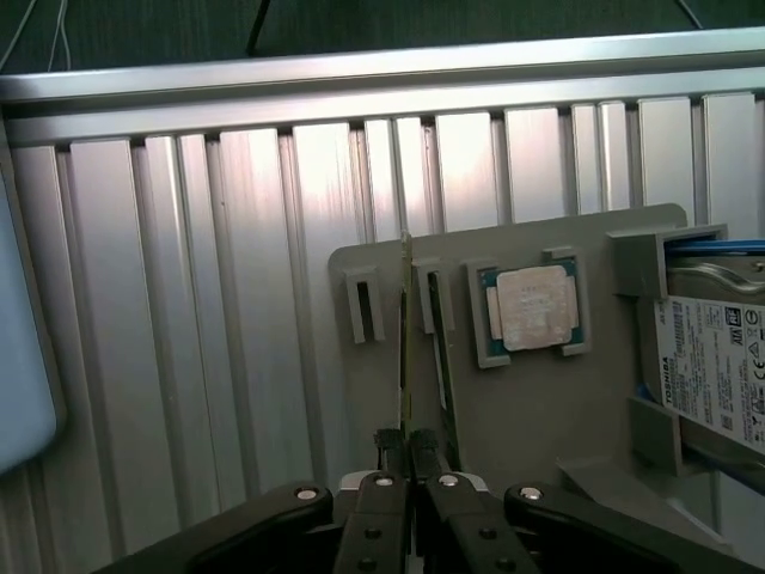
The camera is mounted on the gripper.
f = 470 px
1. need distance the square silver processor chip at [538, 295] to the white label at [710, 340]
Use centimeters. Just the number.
7.9
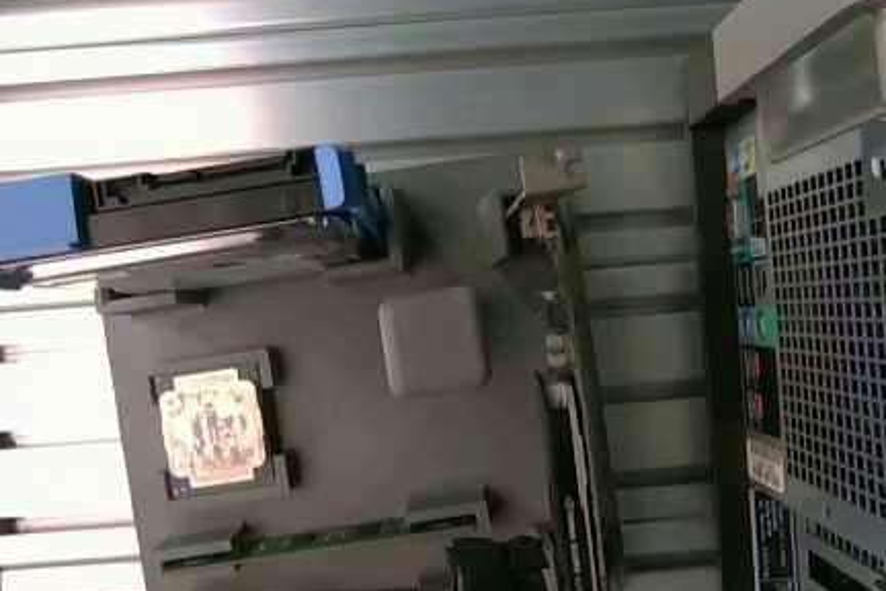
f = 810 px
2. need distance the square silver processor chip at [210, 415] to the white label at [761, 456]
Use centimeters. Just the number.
23.6
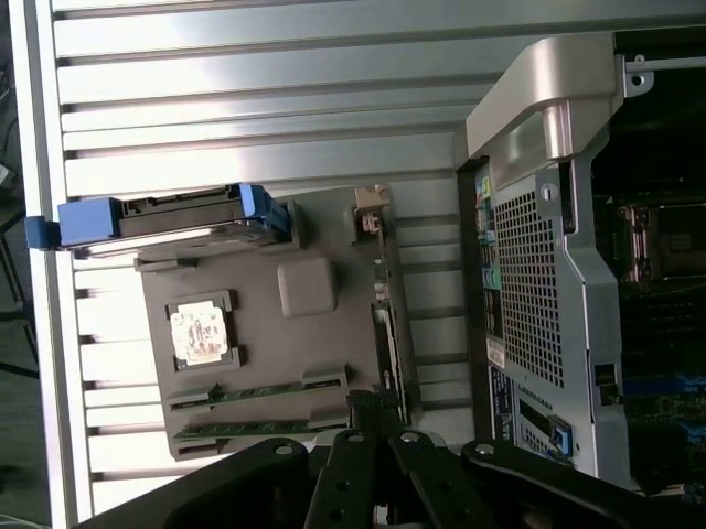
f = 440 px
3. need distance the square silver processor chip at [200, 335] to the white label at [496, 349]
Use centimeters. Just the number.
23.5
